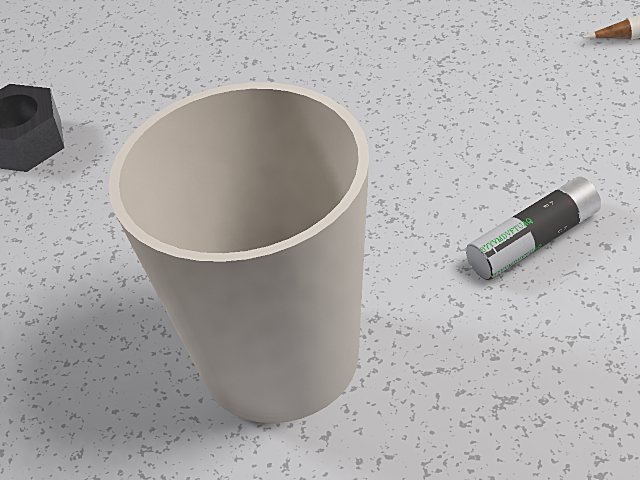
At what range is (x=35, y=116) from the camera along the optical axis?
0.503 metres

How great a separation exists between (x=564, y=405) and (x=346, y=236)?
97 mm

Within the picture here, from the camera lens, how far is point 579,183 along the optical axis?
44.6 cm

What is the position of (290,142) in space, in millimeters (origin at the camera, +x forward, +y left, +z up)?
(396, 9, 30)

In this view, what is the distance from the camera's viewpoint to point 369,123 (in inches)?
19.81

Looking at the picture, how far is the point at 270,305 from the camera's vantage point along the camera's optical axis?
355 mm

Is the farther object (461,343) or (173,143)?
(461,343)

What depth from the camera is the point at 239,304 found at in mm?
353

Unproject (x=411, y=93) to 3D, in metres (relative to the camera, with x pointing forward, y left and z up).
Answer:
(0.513, -0.037, 0.059)

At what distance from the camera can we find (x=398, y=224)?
0.462m

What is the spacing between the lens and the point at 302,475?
0.392m

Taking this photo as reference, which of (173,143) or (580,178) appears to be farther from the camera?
(580,178)

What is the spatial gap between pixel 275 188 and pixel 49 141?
137 millimetres

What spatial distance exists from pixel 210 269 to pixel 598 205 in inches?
6.52

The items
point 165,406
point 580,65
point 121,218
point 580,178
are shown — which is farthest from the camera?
point 580,65

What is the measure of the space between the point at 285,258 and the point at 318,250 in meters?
0.010

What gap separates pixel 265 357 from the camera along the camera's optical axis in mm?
375

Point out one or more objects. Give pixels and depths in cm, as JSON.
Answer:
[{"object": "cup", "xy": [246, 197], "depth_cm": 41.1}, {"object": "battery", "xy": [533, 228], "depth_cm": 43.5}]
